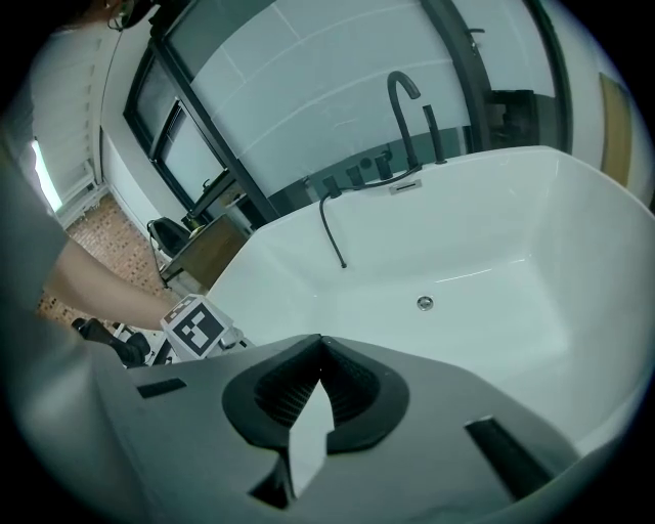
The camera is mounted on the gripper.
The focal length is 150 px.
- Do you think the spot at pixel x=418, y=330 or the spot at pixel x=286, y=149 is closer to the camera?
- the spot at pixel x=418, y=330
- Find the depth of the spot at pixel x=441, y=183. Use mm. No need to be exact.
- 388 mm
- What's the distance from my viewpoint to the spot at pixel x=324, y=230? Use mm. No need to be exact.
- 602 mm
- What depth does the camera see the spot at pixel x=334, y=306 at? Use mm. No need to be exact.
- 729 mm
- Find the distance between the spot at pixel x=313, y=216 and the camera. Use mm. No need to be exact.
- 580 mm
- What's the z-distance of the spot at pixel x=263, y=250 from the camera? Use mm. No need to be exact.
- 709 mm
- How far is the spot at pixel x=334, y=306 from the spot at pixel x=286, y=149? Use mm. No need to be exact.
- 967 mm
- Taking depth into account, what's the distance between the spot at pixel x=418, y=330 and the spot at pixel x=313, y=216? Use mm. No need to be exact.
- 587 mm
